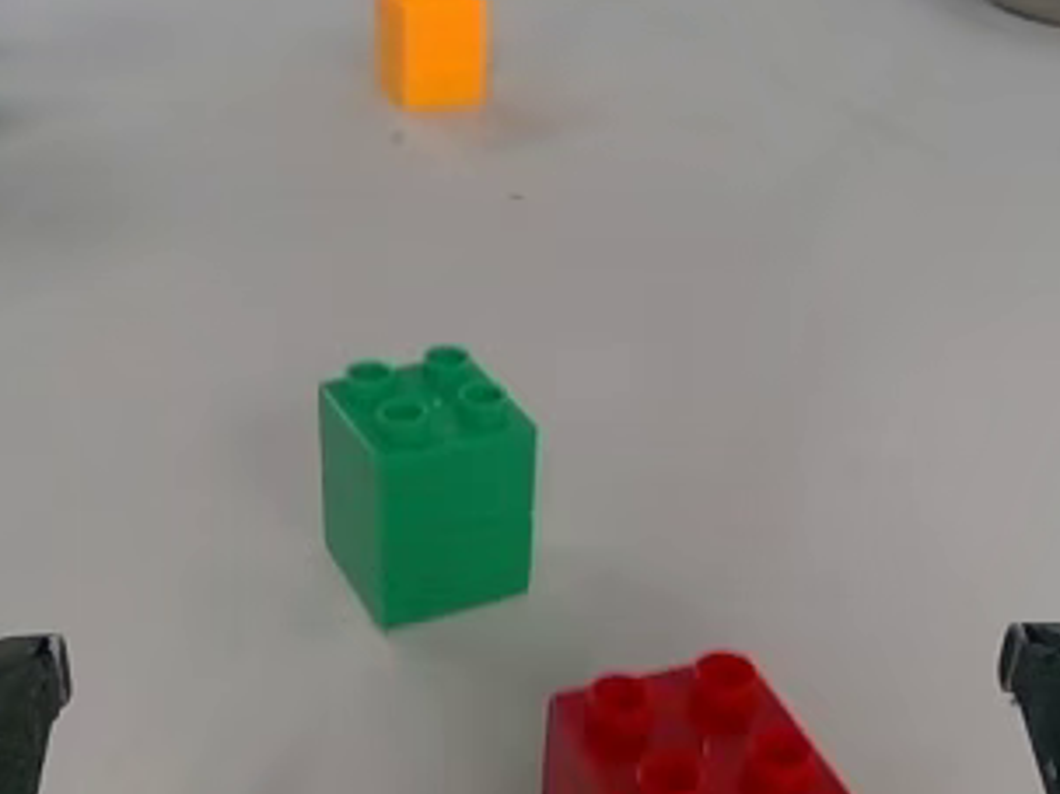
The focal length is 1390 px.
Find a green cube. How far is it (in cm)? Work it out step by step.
Position in the image: (425, 445)
Endpoints: (423, 355), (434, 614)
Span in pixels = √((434 − 423)² + (614 − 355)²) = 259 px
True span ≈ 4.8 cm
Distance = focal length × true span ÷ span in pixels = 1390 × 4.8 ÷ 259 = 25.8 cm
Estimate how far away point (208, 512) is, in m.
0.29
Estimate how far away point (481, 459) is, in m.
0.24
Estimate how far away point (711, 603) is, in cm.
26.5
